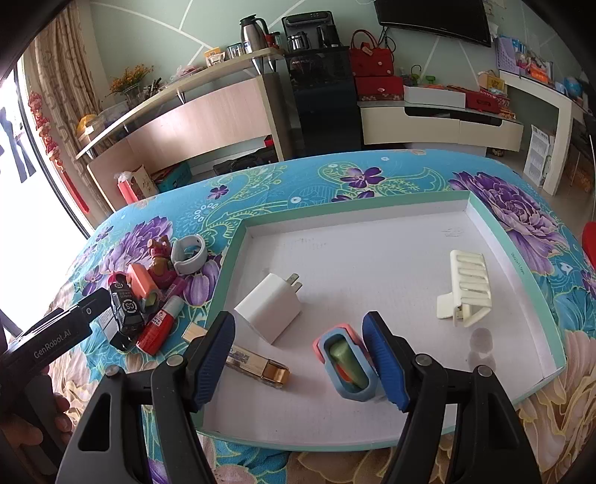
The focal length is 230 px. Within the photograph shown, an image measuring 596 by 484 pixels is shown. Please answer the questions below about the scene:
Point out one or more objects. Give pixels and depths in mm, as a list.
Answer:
- shallow white tray (484, 219): 193 mm
- blue-pink case (348, 363): 102 mm
- white charger (268, 309): 160 mm
- cream clip (468, 288): 120 mm
- gold tube (260, 366): 143 mm

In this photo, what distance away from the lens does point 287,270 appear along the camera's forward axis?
0.764 feet

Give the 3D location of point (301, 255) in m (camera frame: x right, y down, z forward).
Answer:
(0.004, 0.000, 0.242)

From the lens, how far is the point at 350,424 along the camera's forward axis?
122mm

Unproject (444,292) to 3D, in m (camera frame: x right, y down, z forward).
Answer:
(0.131, 0.033, 0.171)

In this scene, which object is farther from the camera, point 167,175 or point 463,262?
point 167,175

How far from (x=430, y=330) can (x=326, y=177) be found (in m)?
0.267

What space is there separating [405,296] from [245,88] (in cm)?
140.3

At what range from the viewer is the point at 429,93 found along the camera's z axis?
35.30 inches

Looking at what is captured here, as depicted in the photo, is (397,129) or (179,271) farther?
(397,129)

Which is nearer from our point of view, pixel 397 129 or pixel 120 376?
pixel 120 376

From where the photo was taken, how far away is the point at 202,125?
4.017 ft

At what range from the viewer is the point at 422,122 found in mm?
989

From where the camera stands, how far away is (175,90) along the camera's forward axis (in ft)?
3.015

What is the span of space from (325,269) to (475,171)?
324 millimetres

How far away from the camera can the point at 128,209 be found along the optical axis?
480 mm

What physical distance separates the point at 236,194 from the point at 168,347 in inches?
10.12

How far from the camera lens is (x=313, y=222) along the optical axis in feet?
0.860
